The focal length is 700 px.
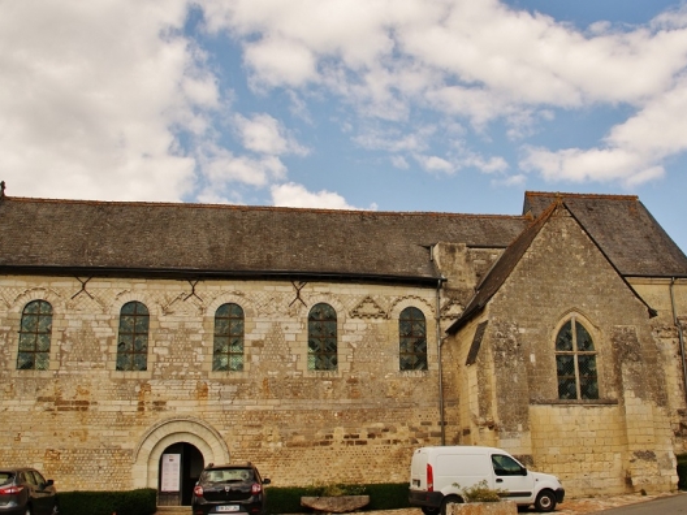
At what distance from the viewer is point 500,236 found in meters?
24.9

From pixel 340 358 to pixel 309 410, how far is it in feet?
5.91

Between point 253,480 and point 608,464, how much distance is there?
32.2 ft

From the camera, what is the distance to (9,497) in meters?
14.2

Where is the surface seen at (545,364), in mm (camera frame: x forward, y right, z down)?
(19223, 5615, 2982)

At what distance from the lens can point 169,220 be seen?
2385 centimetres

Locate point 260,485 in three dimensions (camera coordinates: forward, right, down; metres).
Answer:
(14.83, -1.72, 4.77)

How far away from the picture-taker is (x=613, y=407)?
1906 cm

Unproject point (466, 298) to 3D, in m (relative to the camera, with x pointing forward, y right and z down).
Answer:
(22.67, 4.00, 1.33)

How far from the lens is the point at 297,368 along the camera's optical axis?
21076 mm

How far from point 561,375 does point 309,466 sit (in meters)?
7.64

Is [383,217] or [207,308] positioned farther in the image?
[383,217]

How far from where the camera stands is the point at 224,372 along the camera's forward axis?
2078 cm

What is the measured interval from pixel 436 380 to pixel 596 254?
20.2 feet

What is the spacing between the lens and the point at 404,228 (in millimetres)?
25164

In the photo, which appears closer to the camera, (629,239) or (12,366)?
(12,366)

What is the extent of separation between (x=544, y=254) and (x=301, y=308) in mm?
7485

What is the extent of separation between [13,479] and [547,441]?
41.4 ft

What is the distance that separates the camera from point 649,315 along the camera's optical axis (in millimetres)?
20325

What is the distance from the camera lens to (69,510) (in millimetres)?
17966

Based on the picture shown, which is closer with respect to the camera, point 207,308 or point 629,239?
point 207,308
